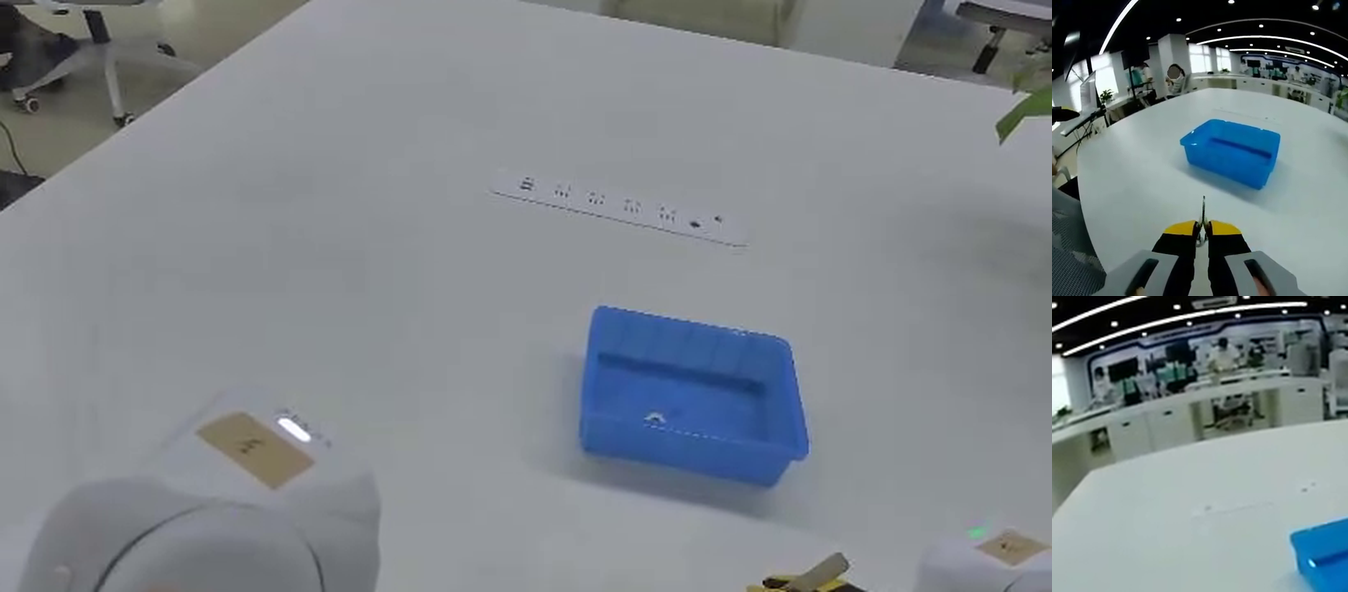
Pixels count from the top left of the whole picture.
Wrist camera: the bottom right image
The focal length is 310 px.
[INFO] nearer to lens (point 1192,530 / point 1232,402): point 1192,530
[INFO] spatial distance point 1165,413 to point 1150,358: 3.4 m
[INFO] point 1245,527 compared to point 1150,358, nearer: point 1245,527
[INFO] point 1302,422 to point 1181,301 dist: 4.0 m
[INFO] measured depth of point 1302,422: 2.7 m
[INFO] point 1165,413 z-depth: 2.7 m
